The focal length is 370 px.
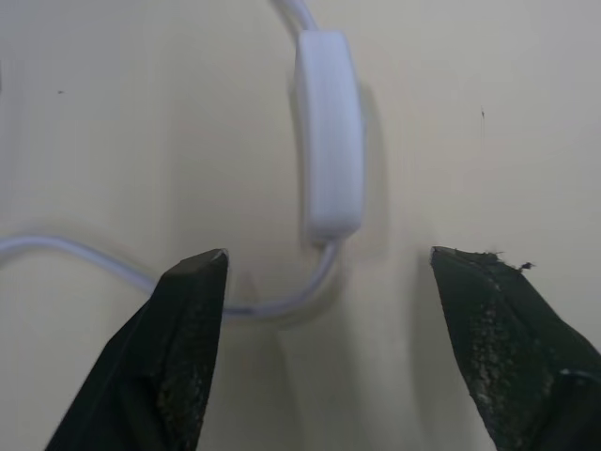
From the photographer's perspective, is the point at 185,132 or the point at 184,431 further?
the point at 185,132

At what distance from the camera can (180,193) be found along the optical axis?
0.392 ft

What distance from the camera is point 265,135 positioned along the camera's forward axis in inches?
4.83

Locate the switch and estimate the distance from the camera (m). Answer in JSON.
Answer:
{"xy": [328, 132], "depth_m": 0.094}

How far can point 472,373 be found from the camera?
7.9cm

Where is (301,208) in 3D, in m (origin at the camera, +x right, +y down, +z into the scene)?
(0.000, -0.006, 0.116)

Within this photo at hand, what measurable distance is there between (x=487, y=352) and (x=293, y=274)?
55mm

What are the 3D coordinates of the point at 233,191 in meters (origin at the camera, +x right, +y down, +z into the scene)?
(-0.021, -0.011, 0.119)

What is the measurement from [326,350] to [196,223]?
5.5cm

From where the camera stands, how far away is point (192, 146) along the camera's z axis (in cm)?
12.4

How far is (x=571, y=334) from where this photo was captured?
0.202 feet

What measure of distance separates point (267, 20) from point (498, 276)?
0.379ft

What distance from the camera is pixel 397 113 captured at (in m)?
0.12

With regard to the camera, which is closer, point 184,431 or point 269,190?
point 184,431

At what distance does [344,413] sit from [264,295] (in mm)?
40

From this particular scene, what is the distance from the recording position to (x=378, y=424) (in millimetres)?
102

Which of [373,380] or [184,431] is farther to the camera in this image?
[373,380]

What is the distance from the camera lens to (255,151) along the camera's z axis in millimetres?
122
